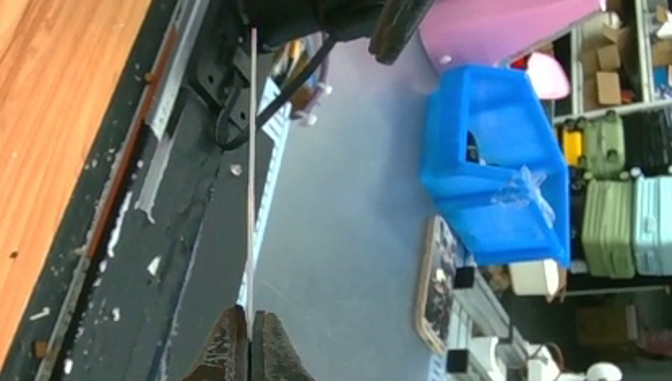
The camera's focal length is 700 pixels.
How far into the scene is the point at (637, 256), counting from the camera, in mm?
~4126 mm.
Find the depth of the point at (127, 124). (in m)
~0.413 m.
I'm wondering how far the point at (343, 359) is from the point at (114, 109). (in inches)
~12.0 in.
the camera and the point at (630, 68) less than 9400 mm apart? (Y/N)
Y.
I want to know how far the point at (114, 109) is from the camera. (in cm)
~40.3 cm.
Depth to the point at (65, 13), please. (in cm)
~37.8 cm.
